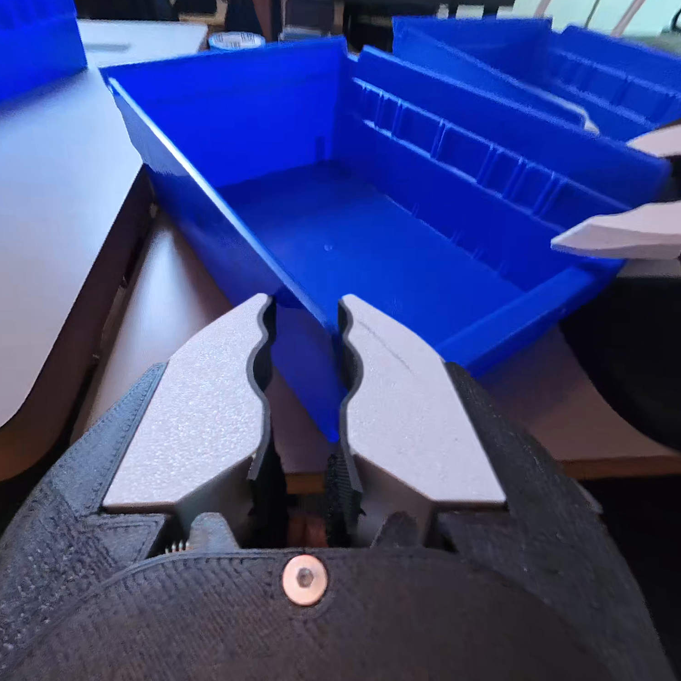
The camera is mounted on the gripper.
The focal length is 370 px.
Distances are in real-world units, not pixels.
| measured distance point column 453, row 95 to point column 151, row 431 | 29.5 centimetres |
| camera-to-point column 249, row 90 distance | 29.5 centimetres |
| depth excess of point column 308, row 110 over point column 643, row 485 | 9.0 centimetres |
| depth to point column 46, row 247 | 20.7 centimetres |
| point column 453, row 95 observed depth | 26.3 centimetres |
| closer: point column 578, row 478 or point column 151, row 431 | Point column 151, row 431 |
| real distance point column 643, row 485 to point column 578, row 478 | 6.3 centimetres |
